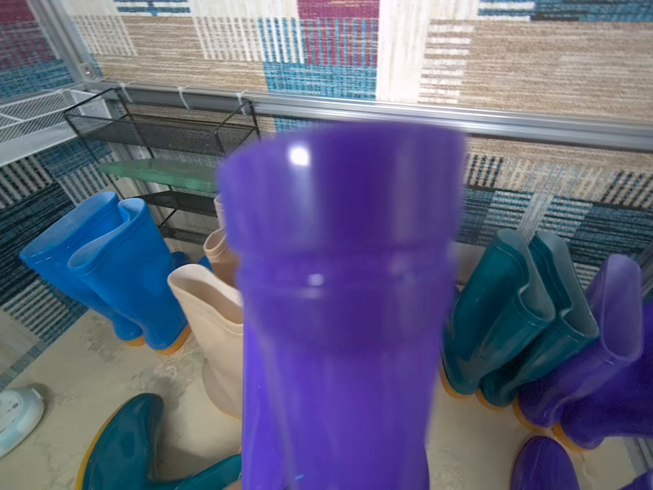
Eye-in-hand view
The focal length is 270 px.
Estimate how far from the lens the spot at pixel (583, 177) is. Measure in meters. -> ~0.467 meters
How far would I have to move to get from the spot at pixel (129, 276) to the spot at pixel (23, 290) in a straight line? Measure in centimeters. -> ~33.9 centimeters
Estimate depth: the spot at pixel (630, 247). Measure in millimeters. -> ~505 millimeters
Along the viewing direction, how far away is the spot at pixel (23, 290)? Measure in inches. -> ~24.5 inches
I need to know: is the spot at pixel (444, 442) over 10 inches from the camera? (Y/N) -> Y
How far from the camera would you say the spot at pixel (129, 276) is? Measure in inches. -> ~18.9 inches
